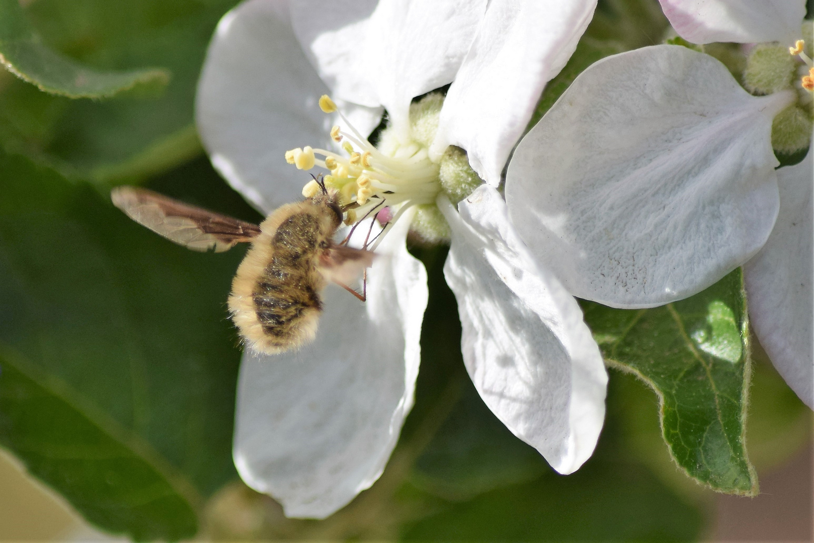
Looking at this picture, how long is the apple blossom petal at [336, 391] in mm?
Maybe 20 mm.
width of the apple blossom petal at [336, 391] in mm?
My estimate is 11 mm.
Please estimate the real-world length of the bee fly, taking its longest visible dimension. [mm]
It's 16 mm long.
What depth does the camera see the bee fly at in mm?
69 mm from the camera.
